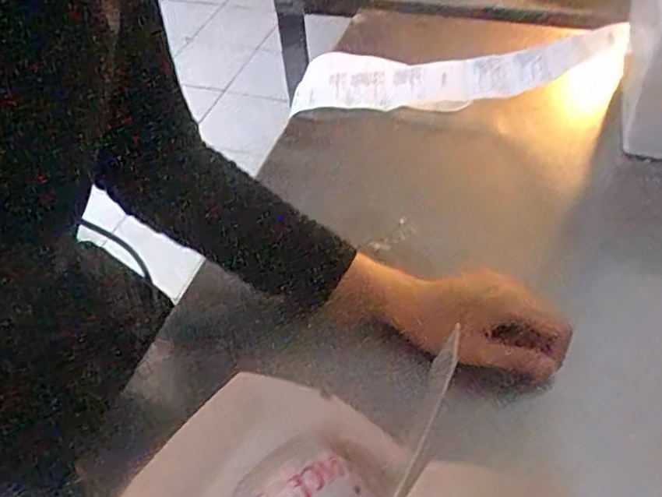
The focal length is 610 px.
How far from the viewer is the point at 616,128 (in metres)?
0.697

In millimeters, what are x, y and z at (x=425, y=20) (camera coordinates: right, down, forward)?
(181, -437, 1168)

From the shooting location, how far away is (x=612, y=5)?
2.492 feet

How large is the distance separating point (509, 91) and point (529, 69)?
0.122 ft

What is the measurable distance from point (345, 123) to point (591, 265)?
1.278 ft

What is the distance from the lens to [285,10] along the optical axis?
1027mm

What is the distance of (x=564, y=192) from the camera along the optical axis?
0.631 meters

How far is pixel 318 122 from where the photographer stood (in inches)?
27.07

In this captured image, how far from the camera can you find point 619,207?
701 millimetres

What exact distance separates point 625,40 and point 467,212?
0.294 m

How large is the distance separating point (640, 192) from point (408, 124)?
0.256 metres

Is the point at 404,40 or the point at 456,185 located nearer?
the point at 456,185

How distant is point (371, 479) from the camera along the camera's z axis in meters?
0.362

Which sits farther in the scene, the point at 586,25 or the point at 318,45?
the point at 318,45

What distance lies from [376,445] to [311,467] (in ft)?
0.136

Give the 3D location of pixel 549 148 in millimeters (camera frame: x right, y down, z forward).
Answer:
(248, -114, 691)

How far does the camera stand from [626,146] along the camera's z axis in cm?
66.5

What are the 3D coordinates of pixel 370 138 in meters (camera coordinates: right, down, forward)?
(0.043, -0.121, 0.667)

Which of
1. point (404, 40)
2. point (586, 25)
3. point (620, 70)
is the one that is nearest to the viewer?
point (620, 70)

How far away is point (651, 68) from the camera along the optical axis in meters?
0.627

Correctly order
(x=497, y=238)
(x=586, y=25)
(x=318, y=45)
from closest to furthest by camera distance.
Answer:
(x=497, y=238) → (x=586, y=25) → (x=318, y=45)

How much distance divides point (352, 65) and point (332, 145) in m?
0.131
